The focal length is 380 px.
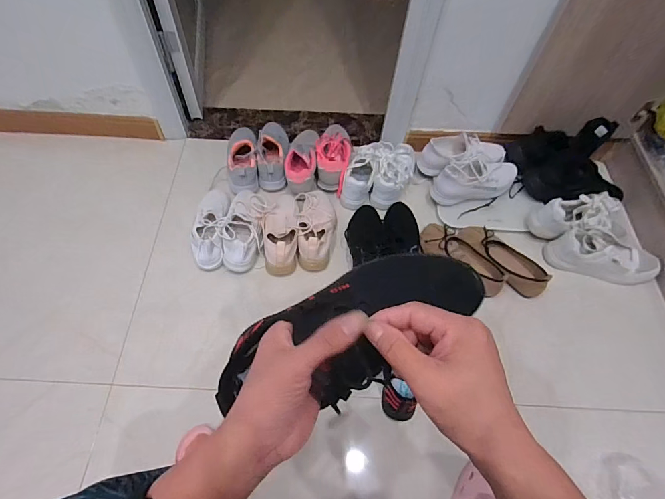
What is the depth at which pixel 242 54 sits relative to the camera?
1.52 meters

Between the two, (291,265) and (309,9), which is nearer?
(291,265)

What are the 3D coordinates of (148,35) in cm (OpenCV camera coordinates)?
(-45.0, -52.0, 93.4)

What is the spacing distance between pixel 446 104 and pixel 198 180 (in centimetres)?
80.8

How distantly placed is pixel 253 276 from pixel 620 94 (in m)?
1.03

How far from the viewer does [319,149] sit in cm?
106.5

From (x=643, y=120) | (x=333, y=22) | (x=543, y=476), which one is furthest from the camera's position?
(x=333, y=22)

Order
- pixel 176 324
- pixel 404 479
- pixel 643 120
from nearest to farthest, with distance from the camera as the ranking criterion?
pixel 404 479 → pixel 176 324 → pixel 643 120

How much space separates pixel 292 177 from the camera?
104.1cm

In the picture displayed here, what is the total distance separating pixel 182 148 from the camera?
3.832 feet

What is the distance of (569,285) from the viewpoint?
0.96 metres

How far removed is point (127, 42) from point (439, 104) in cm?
83.6

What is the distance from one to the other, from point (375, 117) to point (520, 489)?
1175 millimetres

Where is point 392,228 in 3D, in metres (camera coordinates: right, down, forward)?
(0.156, -0.053, 1.002)

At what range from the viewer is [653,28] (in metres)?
0.90

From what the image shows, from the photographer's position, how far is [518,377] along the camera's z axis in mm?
923

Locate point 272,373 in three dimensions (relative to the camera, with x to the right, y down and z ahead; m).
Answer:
(-0.042, 0.086, 0.253)

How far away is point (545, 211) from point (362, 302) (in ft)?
2.95

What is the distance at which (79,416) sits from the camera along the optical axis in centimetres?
73.6

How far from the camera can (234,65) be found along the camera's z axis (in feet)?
4.85

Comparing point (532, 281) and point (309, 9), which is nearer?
point (532, 281)

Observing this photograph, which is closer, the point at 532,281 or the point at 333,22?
the point at 532,281

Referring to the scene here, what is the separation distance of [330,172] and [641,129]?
85.1 centimetres
